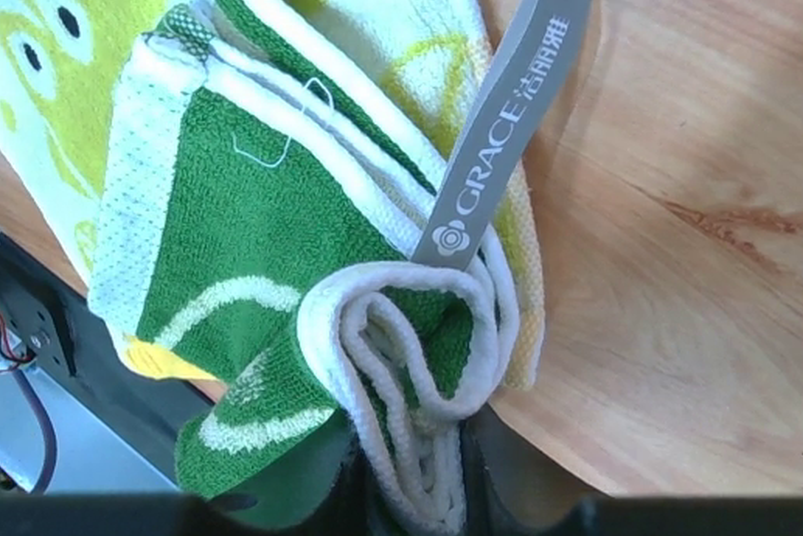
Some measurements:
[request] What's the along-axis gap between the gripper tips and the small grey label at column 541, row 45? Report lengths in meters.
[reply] 0.022 meters
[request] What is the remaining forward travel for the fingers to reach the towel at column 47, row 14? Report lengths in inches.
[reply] 4.5 inches
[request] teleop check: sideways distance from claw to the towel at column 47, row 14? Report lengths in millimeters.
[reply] left by 119 millimeters
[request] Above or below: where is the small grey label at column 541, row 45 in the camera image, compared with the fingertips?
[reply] above
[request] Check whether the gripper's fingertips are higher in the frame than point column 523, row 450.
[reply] yes
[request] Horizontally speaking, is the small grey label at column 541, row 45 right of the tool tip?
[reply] yes
